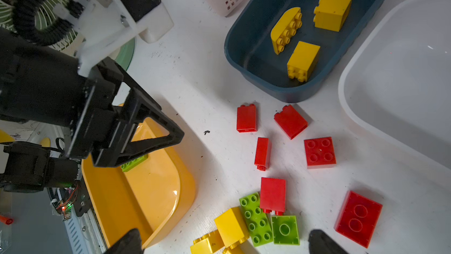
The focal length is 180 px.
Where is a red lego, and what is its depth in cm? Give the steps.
Position in the image: (358, 218)
Edge pixels: (350, 239), (366, 198)
Size in pixels = √((366 − 350)² + (239 − 198)²) = 44 px
Actual size ≈ 4.8 cm
Distance from the camera = focal length × actual size ÷ size in pixels = 180 × 4.8 ÷ 44 = 19.6 cm
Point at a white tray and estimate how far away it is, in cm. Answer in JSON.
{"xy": [410, 80], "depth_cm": 23.4}
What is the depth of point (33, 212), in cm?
50.3
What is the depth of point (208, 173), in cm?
31.9
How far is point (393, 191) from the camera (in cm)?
21.6
